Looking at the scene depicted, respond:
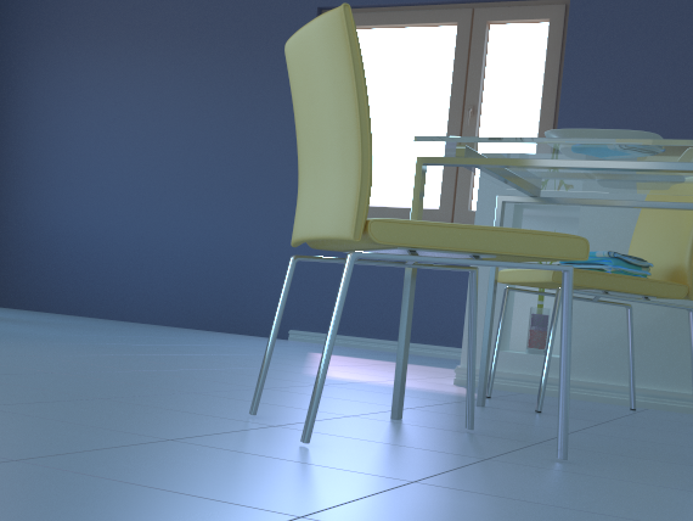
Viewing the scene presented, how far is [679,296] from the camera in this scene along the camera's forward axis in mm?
2926

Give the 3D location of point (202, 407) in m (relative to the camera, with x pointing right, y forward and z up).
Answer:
(-0.29, 2.12, -0.29)

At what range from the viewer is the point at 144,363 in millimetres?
3196

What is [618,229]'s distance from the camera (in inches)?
139

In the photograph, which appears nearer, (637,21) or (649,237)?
(649,237)

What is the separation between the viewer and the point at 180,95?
682 centimetres

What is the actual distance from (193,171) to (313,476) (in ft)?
18.0

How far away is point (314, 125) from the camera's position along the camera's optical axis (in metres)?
1.88

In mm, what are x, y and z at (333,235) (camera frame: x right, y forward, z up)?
(-22, 1773, 40)

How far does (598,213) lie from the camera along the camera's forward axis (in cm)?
356

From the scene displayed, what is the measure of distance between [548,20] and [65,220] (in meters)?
3.32

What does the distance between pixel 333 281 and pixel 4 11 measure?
3.17 meters

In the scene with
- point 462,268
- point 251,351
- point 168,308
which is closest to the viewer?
point 462,268

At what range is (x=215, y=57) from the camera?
6742 millimetres

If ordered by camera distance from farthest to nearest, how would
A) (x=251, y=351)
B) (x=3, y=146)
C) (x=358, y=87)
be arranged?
(x=3, y=146) > (x=251, y=351) > (x=358, y=87)

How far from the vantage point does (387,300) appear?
6172mm

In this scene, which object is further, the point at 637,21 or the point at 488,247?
the point at 637,21

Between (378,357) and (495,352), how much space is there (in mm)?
2115

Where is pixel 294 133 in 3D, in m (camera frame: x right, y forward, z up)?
(-0.31, 6.48, 0.75)

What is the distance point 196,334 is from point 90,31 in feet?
7.98

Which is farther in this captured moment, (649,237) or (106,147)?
(106,147)

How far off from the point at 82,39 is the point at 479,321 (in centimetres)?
445

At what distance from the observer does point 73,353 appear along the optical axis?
10.9ft
